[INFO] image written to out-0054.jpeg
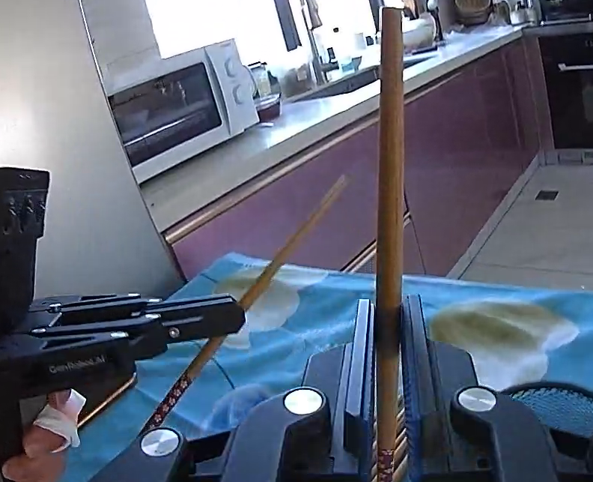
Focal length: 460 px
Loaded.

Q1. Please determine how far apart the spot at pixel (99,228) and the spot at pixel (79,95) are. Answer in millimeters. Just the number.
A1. 189

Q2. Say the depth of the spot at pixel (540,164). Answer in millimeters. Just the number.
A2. 2303

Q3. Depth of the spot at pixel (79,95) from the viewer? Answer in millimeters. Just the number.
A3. 584

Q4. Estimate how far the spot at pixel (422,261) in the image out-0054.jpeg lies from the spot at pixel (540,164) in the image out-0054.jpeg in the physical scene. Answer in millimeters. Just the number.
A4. 1377

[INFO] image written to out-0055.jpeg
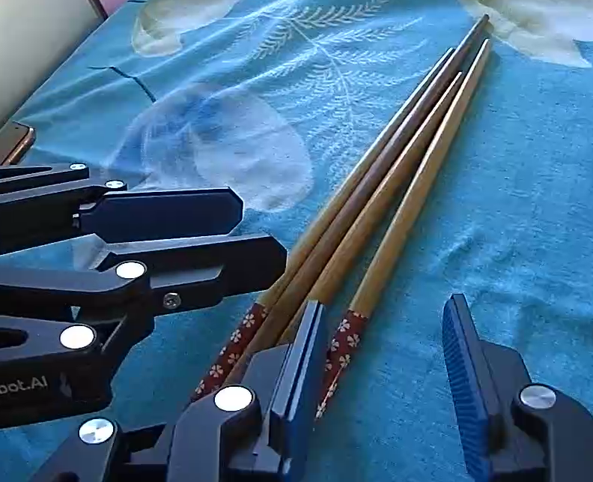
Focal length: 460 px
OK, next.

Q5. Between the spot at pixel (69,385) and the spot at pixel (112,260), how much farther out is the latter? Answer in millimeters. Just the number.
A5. 33

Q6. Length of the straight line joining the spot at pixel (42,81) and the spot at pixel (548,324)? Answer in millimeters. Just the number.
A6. 545

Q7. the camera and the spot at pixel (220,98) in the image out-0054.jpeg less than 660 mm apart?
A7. nope

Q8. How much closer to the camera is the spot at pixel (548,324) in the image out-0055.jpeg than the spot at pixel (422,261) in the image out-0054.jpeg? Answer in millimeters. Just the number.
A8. 1333

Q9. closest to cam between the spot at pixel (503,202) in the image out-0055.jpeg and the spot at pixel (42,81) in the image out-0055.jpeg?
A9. spot at pixel (503,202) in the image out-0055.jpeg

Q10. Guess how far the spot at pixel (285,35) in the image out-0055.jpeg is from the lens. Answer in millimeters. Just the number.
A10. 255

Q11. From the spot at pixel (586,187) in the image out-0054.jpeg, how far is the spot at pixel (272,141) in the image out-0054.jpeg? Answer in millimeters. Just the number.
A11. 1741

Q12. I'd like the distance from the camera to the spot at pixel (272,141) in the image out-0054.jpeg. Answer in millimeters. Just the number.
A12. 1004

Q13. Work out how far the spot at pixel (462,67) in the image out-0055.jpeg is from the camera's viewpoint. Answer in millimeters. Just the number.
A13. 186

